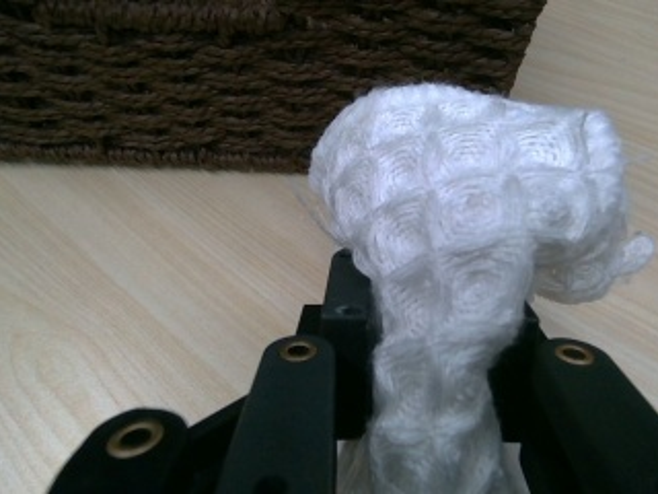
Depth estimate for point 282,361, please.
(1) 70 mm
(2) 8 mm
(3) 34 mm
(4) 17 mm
(1)

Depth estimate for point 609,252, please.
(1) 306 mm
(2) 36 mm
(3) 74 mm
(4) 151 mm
(3)

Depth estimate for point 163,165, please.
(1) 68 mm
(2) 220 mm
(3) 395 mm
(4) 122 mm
(2)

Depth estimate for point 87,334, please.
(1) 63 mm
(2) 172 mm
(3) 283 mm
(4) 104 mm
(2)

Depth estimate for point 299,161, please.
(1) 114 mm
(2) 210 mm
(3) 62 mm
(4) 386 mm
(2)

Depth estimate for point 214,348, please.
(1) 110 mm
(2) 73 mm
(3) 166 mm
(3)

